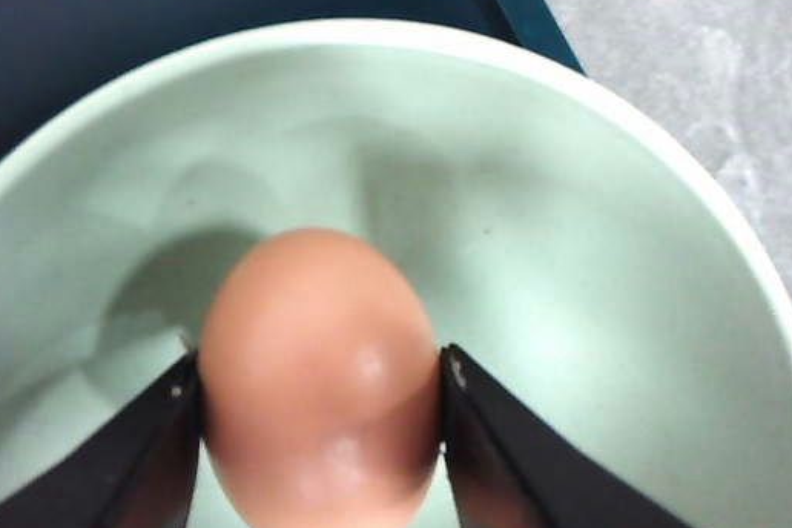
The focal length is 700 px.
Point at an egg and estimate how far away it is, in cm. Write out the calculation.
Position in the image: (320, 350)
Edges: (203, 395), (438, 395)
Size in the image = 438 - 203 = 235 px
Actual size ~ 3.7 cm
Distance from the camera = focal length * actual size / size in the image = 700 * 3.7 / 235 = 11.0 cm
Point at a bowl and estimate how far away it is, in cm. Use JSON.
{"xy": [570, 249], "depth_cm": 12.5}
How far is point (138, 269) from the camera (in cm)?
13.4
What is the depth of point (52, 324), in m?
0.121
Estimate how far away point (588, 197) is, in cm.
11.3
